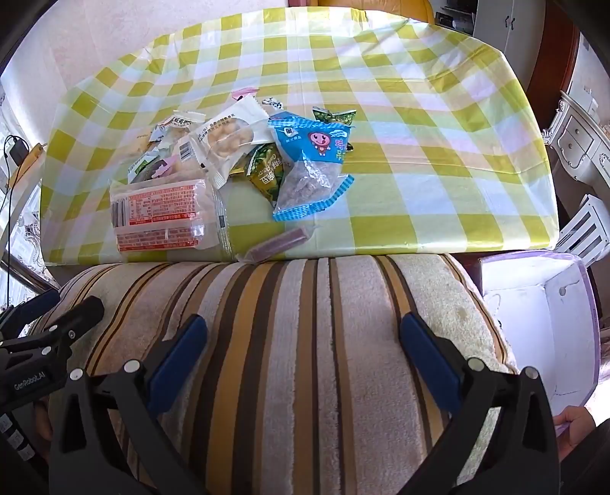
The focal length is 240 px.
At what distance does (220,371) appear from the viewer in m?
0.090

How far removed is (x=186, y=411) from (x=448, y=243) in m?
0.226

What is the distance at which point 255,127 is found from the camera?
0.180 metres

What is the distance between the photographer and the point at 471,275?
0.198 m

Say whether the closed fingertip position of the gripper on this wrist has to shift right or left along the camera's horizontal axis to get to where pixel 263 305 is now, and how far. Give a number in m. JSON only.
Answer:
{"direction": "left", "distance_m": 0.023}

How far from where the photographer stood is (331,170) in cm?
18.3

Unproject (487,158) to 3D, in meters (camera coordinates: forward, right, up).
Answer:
(0.243, 0.266, 0.134)

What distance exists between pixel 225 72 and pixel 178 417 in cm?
59.8

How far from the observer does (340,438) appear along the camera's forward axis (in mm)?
64

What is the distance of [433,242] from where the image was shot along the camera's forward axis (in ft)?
0.609

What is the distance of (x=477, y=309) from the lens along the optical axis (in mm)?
117

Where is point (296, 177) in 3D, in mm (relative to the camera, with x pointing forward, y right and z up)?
(179, -6, 58)

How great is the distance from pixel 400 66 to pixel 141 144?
515 millimetres

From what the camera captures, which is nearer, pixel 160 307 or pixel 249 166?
pixel 160 307

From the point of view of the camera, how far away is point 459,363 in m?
0.062

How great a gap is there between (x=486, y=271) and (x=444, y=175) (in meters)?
0.117

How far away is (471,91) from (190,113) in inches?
18.33

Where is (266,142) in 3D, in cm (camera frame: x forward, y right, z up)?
(18.3, -3.2, 9.2)

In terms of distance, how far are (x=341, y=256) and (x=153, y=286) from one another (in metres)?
0.145

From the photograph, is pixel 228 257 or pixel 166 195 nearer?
pixel 166 195

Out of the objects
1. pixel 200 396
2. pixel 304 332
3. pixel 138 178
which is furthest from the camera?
pixel 138 178

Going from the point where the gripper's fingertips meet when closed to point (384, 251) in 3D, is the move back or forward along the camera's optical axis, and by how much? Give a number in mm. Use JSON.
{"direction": "forward", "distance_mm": 58}

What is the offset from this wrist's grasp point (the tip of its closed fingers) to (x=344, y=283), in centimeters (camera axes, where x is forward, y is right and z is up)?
(0.6, 2.3, 1.8)

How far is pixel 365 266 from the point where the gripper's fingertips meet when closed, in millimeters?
53

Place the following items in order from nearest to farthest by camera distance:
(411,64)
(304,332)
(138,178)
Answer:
(304,332)
(138,178)
(411,64)

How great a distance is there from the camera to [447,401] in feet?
0.185
